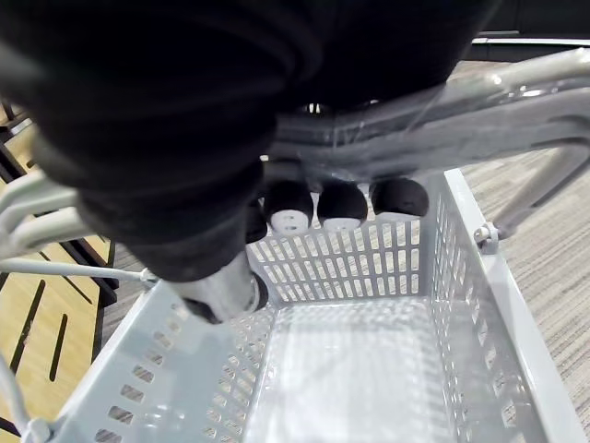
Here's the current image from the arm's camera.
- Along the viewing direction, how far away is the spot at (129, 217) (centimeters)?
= 6.1
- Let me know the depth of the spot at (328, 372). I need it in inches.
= 13.7
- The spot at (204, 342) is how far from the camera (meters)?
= 0.286
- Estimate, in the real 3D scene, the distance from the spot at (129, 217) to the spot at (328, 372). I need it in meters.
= 0.350
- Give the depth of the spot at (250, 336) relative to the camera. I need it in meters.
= 0.365
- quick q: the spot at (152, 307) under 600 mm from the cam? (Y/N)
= Y
